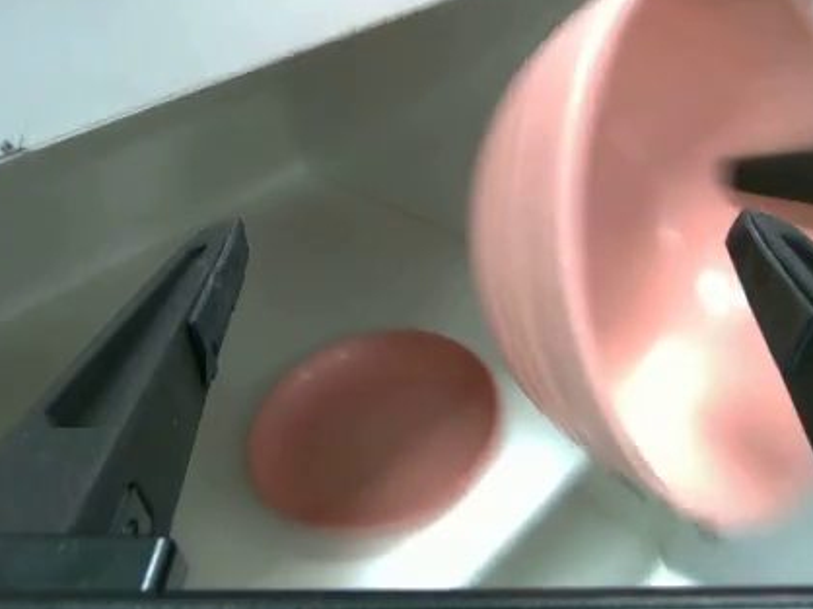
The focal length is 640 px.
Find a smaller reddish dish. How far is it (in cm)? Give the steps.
Pixel: (370, 425)
Edge pixels: (247, 433), (500, 433)
Span in pixels = 500 - 247 = 253 px
Physical span ≈ 17.2 cm
Depth = focal length × physical span / span in pixels = 640 × 17.2 / 253 = 43.5 cm
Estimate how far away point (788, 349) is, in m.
0.108
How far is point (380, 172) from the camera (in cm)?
65.1
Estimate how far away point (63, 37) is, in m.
0.132
